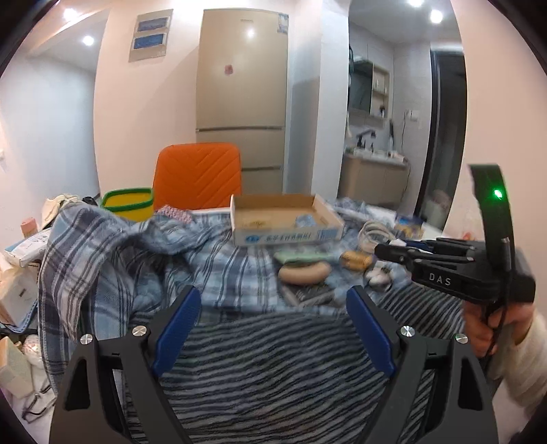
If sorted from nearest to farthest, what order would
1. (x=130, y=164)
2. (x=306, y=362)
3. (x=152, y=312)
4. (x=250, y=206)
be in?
(x=306, y=362) → (x=152, y=312) → (x=250, y=206) → (x=130, y=164)

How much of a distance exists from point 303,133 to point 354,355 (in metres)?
1.568

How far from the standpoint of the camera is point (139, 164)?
1.388 meters

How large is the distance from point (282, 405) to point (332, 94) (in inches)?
62.02

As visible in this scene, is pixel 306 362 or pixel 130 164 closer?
pixel 306 362

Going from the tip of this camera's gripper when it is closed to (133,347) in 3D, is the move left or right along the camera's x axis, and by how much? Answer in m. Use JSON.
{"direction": "left", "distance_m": 0.053}

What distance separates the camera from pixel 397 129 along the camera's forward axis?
1834mm

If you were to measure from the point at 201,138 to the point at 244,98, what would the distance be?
330mm

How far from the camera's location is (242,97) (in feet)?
3.246

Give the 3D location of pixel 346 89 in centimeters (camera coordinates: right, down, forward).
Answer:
(52.2, -101.5, 119.4)

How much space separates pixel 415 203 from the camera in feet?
5.953

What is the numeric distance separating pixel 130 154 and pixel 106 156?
0.234 metres

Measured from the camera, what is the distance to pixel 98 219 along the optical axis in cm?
14.0

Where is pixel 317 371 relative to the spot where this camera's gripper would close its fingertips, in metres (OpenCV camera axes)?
(0.039, 0.089, 0.022)

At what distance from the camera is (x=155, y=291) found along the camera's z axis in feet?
0.811

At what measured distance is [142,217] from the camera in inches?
15.85

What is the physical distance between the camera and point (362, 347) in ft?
0.617

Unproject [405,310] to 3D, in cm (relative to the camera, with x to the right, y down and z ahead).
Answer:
(17.2, 10.4, 21.9)

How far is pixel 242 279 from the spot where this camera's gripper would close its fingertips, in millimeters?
209

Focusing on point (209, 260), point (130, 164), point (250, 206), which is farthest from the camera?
point (130, 164)

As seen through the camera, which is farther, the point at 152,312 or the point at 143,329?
the point at 152,312

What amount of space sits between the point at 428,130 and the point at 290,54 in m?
1.486

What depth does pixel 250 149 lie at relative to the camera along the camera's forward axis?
3.768ft

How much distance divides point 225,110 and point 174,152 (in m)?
0.477

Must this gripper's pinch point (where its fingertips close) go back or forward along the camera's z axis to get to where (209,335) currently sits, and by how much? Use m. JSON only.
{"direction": "forward", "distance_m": 0.060}

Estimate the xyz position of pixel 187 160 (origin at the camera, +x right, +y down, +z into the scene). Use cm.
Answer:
(-32.6, -26.5, 72.1)

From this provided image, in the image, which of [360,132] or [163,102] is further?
[360,132]
